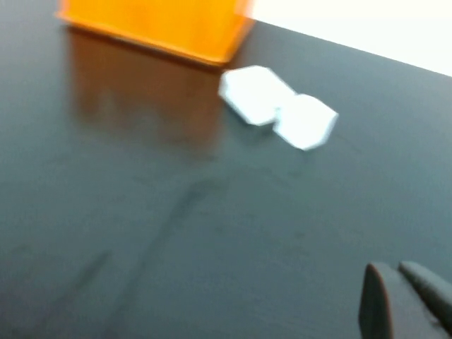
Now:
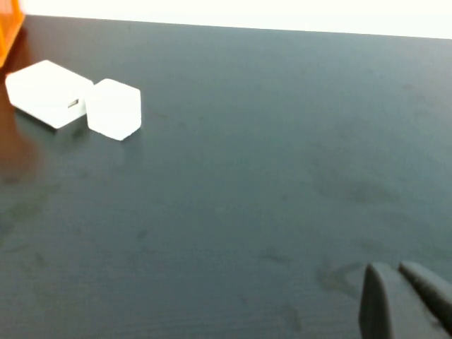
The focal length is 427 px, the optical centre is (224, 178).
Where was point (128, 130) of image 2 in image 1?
[310, 142]
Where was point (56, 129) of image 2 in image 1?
[249, 124]
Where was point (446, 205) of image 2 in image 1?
out of view
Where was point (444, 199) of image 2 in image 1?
out of view
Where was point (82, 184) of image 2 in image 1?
[261, 178]
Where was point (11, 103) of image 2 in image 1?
[219, 94]
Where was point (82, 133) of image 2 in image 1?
[270, 134]
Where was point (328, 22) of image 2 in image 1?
out of view
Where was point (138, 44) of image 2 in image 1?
[335, 65]
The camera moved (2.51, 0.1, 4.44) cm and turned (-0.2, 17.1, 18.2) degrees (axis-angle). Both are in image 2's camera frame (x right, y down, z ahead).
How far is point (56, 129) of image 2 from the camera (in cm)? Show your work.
Same point in image 1: (249, 124)
Lens distortion: small
With the camera's turn undone = (249, 124) rotated by (0.2, -17.1, -18.2) degrees = (102, 136)
Shift in x = 102 − 56 = 46 px
Pixels from centre = 102 − 224 = -122 px
Depth = (focal length × move right − pixels from centre × move ahead) / shift = (427 × 2.51 − (-122) × 4.44) / 46 = (1071.77 − (-541.68)) / 46 = 1613.45 / 46 = 35.1 cm
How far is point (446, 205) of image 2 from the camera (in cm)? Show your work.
Same point in image 1: out of view, so can't triangulate
Depth by eye ≈ 32.7 cm
